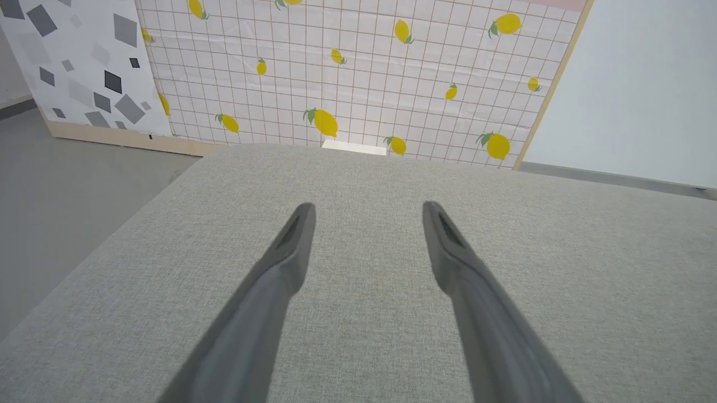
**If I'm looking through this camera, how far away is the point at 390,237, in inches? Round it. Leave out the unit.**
11

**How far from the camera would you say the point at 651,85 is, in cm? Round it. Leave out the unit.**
91

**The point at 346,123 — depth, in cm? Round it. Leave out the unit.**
91

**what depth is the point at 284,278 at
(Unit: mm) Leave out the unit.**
78

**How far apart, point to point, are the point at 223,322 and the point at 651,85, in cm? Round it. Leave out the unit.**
142

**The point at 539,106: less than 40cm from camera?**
No

